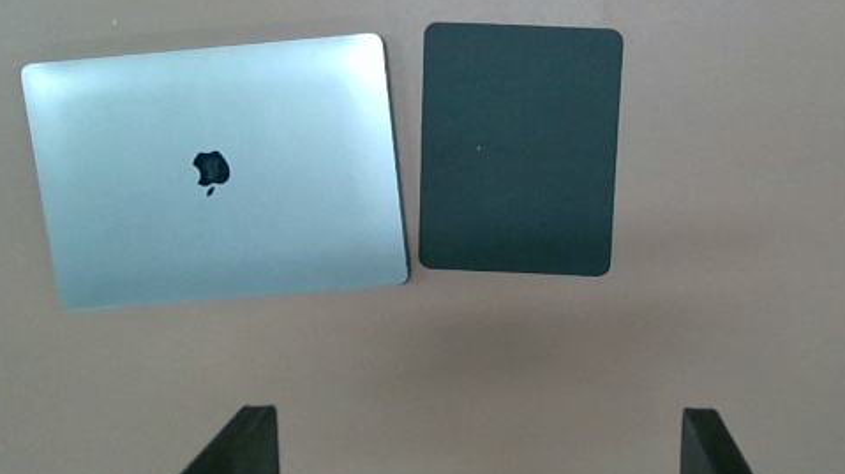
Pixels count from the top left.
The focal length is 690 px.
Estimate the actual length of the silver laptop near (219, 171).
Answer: I'd say 12.0 in.
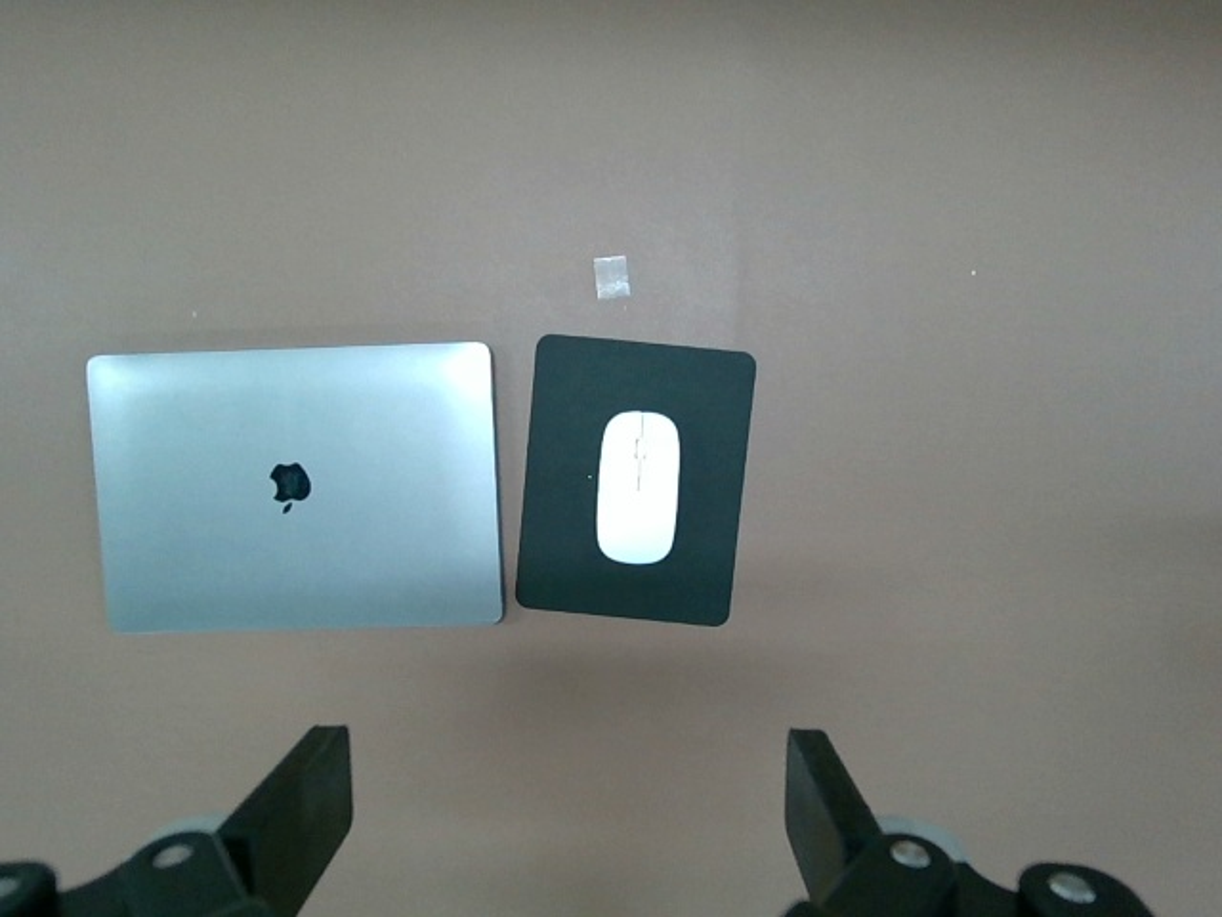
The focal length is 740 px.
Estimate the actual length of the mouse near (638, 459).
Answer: I'd say 4.5 in.
